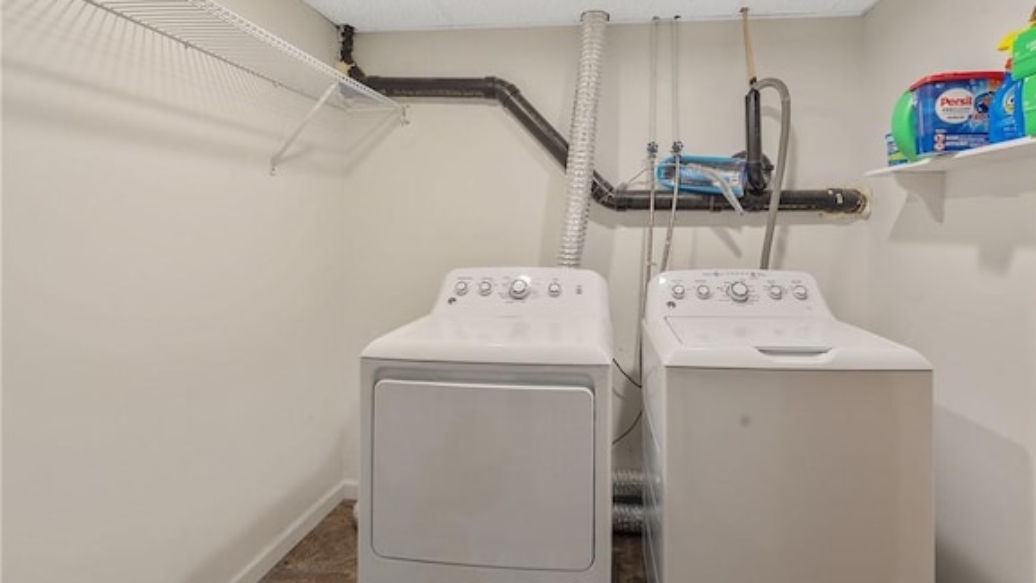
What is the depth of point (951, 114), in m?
1.346
